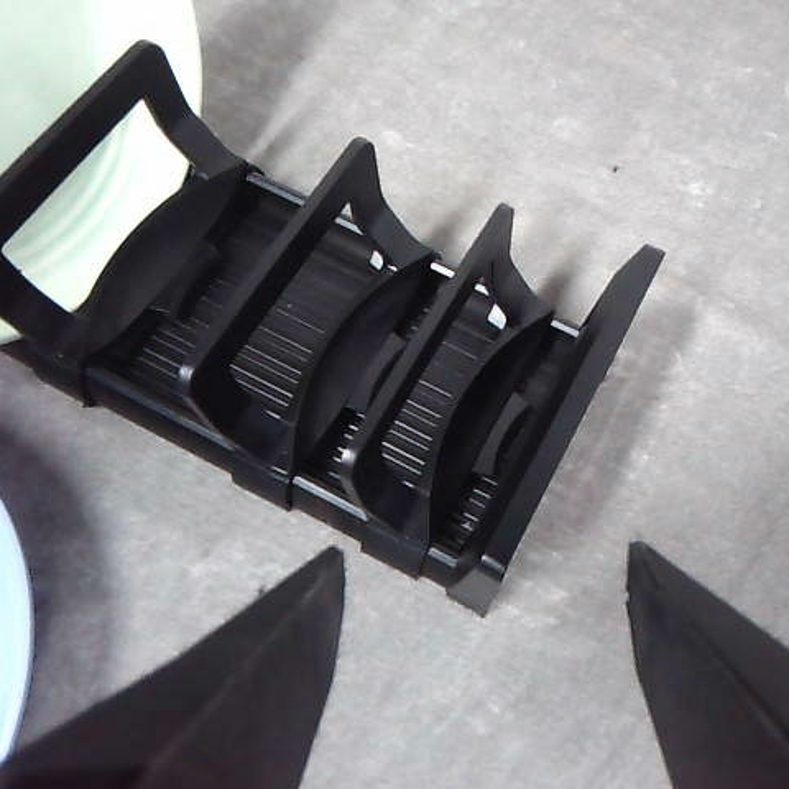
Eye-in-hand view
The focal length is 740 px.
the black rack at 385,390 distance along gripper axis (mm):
95
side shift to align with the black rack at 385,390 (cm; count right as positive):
-2.9
